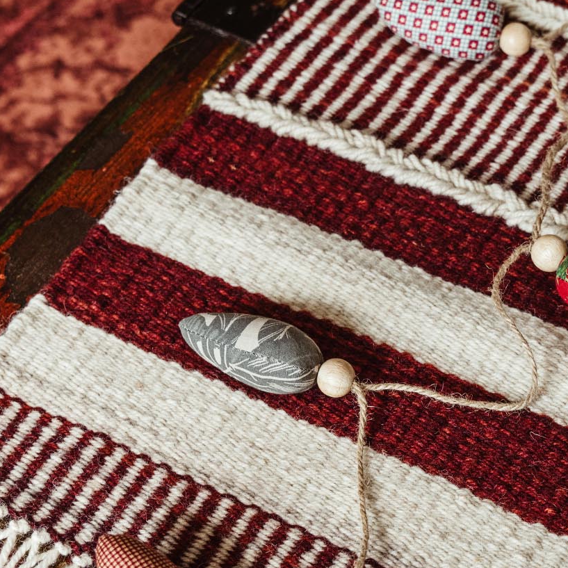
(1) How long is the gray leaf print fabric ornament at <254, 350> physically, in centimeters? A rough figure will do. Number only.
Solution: 7
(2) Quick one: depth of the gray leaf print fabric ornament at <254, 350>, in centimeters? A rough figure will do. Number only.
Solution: 72
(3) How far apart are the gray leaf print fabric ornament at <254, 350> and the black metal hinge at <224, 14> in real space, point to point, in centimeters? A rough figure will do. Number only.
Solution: 24
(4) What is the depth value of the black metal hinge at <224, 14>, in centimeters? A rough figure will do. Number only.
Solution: 88
